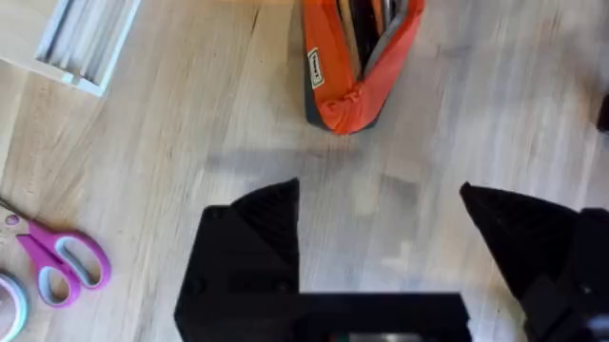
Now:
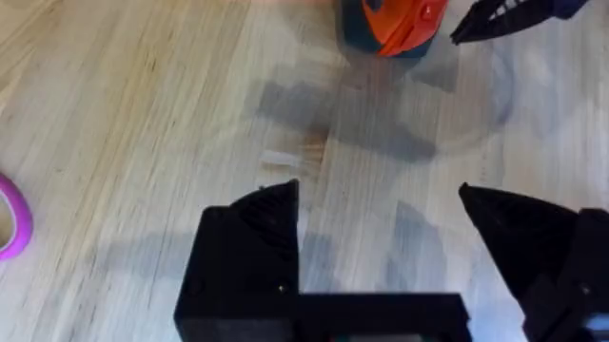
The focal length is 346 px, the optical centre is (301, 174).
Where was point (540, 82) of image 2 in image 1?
[481, 135]
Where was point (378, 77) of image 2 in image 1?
[336, 145]
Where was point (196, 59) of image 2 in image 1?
[199, 145]
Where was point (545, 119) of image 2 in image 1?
[480, 169]
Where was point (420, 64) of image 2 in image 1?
[372, 130]
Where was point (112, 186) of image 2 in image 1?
[153, 241]
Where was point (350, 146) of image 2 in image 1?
[312, 204]
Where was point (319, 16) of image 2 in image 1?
[290, 97]
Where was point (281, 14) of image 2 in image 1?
[260, 99]
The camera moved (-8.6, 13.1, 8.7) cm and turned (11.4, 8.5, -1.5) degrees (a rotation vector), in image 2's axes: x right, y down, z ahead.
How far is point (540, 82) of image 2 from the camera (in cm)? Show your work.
In image 1: (481, 135)
Lens distortion: small
With the camera's turn undone = (481, 135) rotated by (-11.4, -8.5, 1.5) degrees = (420, 208)
Disparity in y = 208 − 82 = 126 px
Pixels from centre = 208 − 174 = 34 px
Depth = (focal length × move down − pixels from centre × move ahead) ÷ disparity = (346 × 13.1 − 34 × 8.7) ÷ 126 = (4532.6 − 295.8) ÷ 126 = 4236.8 ÷ 126 = 33.6 cm
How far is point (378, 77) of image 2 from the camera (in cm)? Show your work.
In image 1: (336, 145)
Lens distortion: small
With the camera's turn undone = (336, 145) rotated by (-11.4, -8.5, 1.5) degrees = (284, 214)
Disparity in y = 214 − 77 = 137 px
Pixels from centre = 214 − 174 = 40 px
Depth = (focal length × move down − pixels from centre × move ahead) ÷ disparity = (346 × 13.1 − 40 × 8.7) ÷ 137 = (4532.6 − 348) ÷ 137 = 4184.6 ÷ 137 = 30.5 cm
